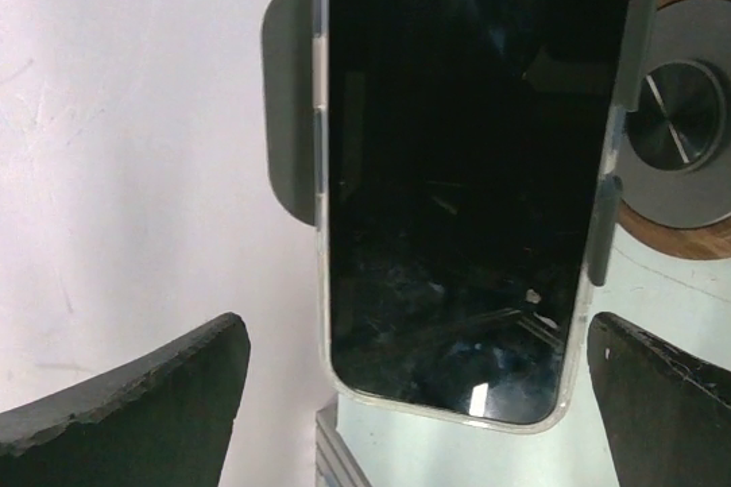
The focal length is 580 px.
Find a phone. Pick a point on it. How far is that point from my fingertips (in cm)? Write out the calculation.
Where the fingertips would meet: pixel (414, 328), depth ≈ 14.9 cm
Phone: pixel (470, 22), depth ≈ 13.2 cm
Forward = object depth − fingertip depth = 13.2 − 14.9 = -1.7 cm
Right of the fingertips ≈ 1.3 cm
Down from the fingertips ≈ -7.2 cm
Distance = √(forward² + right² + down²) = √((-1.7)² + 1.3² + (-7.2)²) = 7.5 cm
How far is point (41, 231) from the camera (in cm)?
40.2
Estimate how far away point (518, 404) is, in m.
0.166
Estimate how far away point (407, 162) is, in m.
0.148
